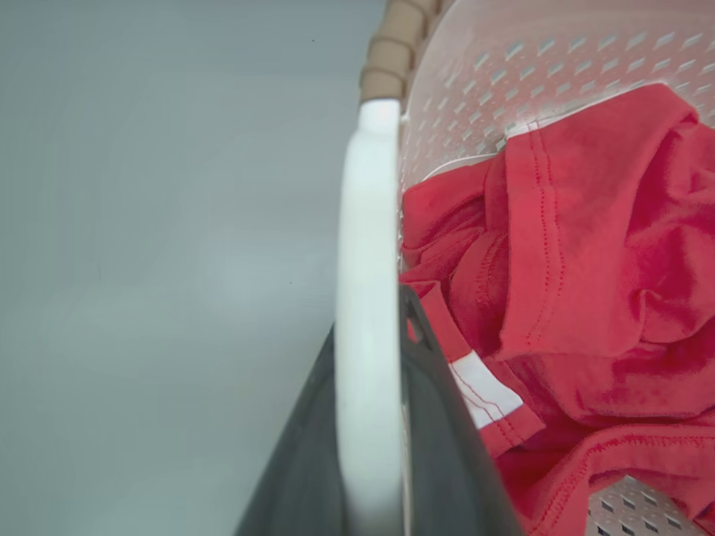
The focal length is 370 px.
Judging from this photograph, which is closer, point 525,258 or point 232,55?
point 525,258

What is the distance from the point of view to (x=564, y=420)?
0.520 feet

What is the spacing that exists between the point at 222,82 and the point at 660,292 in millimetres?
292

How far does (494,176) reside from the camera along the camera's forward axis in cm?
15.8

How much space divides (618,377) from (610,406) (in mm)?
14

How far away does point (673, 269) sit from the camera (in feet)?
0.499

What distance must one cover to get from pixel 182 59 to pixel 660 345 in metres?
0.341

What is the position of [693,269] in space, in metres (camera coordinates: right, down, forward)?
(0.146, 0.000, 0.146)

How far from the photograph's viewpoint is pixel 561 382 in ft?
0.496

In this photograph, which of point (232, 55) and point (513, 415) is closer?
point (513, 415)

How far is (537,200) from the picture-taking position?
13.9 cm

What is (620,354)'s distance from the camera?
0.465 ft

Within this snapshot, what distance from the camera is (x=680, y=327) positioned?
0.148 metres

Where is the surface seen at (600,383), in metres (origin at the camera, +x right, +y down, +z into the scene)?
(0.109, 0.052, 0.152)

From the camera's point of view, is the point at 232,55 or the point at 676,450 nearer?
the point at 676,450

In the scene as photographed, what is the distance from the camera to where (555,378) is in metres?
0.151

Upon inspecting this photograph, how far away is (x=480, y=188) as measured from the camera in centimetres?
16.6

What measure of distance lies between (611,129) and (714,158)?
59 millimetres

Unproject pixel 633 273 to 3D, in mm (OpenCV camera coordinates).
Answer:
(124, 2, 153)

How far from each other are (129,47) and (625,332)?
35.1 centimetres

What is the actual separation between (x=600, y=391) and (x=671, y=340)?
0.127 ft
